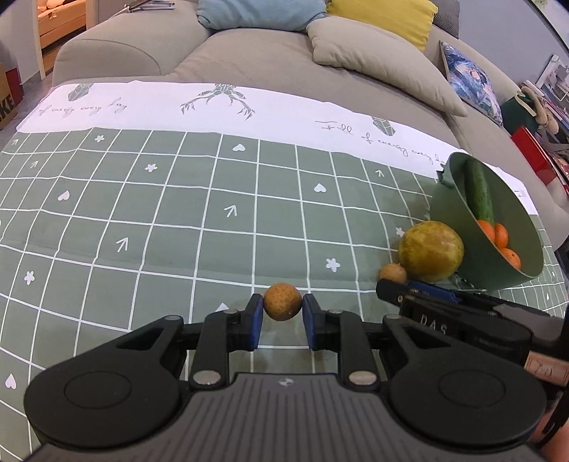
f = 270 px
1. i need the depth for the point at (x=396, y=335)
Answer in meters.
Close to 0.081 m.
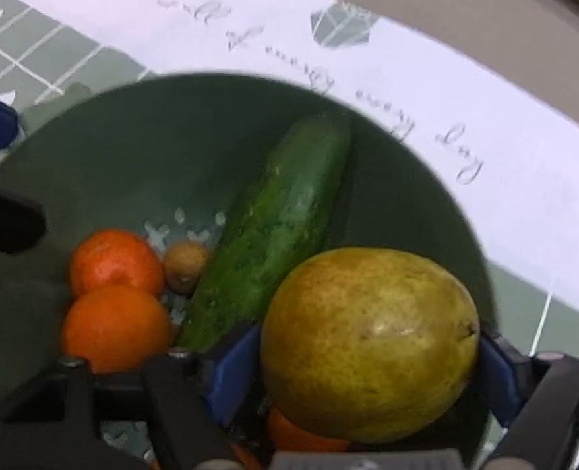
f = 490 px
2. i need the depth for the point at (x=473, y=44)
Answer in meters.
Close to 0.361 m.
